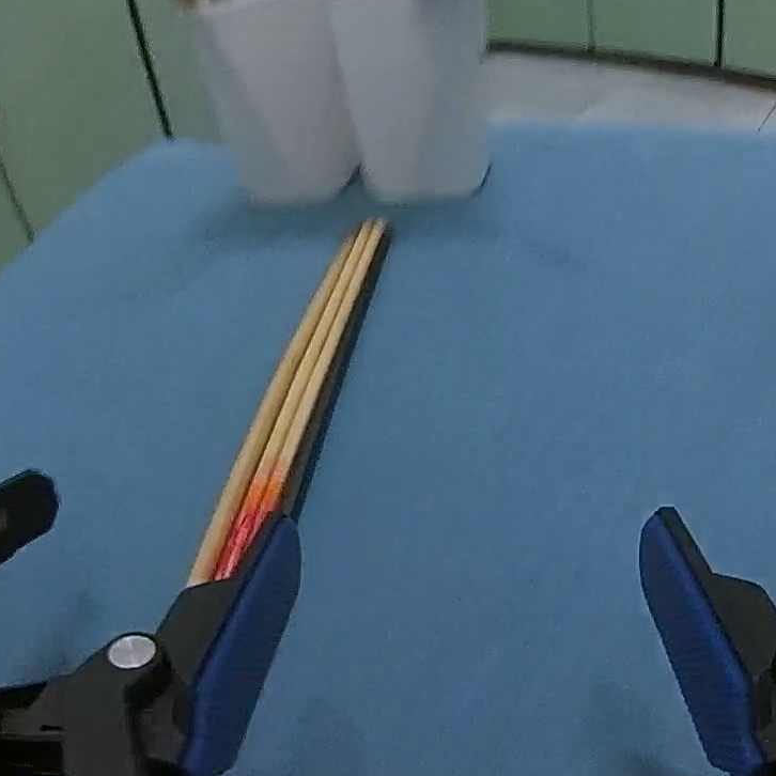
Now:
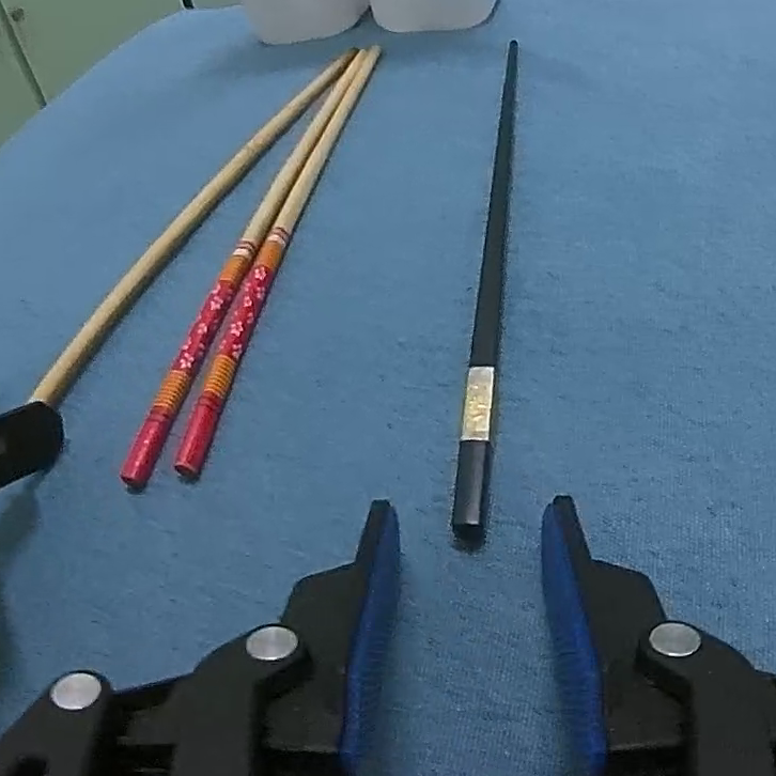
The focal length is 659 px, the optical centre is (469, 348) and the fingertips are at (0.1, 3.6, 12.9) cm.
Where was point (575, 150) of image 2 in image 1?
[580, 314]
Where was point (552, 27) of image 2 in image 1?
[549, 198]
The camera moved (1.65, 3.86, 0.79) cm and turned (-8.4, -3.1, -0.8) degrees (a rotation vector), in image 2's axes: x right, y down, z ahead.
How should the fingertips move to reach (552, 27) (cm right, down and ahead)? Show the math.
In image 1: (549, 198)
Lens distortion: too large to triangulate
Depth ≈ 29.8 cm
Right of the camera ≈ 4.1 cm
Down from the camera ≈ -16.0 cm
Offset = (right, down, depth) - fingertips = (4.1, -16.0, 29.8) - (0.1, 3.6, 12.9) = (4.0, -19.6, 16.9) cm
Between the fingers? no
